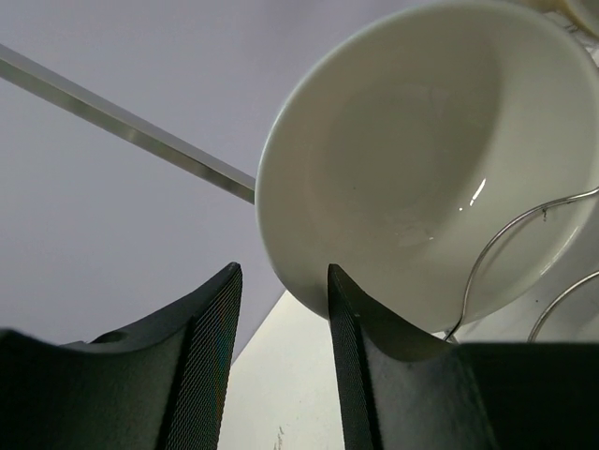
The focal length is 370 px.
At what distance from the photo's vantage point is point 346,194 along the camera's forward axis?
15.0 cm

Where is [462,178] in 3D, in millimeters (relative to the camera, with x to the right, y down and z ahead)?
(70, -21, 155)

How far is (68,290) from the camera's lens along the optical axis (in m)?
0.425

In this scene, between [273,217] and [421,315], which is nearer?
[273,217]

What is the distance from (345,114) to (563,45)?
0.221ft

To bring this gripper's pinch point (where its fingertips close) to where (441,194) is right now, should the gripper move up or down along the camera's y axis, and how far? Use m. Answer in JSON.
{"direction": "up", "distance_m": 0.032}

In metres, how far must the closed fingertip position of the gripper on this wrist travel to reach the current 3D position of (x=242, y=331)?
0.361

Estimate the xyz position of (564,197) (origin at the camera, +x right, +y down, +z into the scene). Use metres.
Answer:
(0.098, -0.011, 0.134)

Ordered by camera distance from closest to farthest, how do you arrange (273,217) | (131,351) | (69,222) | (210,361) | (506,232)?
(131,351)
(210,361)
(273,217)
(506,232)
(69,222)

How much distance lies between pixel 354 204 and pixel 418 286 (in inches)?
1.90

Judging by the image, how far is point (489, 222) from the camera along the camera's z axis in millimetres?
156

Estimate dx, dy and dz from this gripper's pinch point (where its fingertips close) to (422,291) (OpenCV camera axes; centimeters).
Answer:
(6.2, 1.1, 1.4)

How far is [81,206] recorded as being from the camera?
0.375 m

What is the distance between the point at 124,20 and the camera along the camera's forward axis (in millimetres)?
301

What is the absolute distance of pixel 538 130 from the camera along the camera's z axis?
0.132 m

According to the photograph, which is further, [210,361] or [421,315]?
[421,315]

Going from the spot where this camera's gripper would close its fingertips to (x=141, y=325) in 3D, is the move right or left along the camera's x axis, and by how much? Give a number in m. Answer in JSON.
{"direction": "left", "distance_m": 0.030}

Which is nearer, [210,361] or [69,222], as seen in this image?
[210,361]

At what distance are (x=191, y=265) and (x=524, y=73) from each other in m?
0.375

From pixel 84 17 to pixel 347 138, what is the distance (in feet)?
0.944

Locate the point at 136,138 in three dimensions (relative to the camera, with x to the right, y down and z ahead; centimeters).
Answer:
(-9.2, -5.1, 20.7)

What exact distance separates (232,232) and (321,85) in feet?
1.030

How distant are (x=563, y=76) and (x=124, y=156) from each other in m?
0.349

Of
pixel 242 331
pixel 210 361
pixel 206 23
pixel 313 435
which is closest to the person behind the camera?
pixel 210 361

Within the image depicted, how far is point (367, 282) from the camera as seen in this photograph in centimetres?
16.0

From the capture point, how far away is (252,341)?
484 millimetres

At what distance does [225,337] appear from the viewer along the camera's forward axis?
115 millimetres
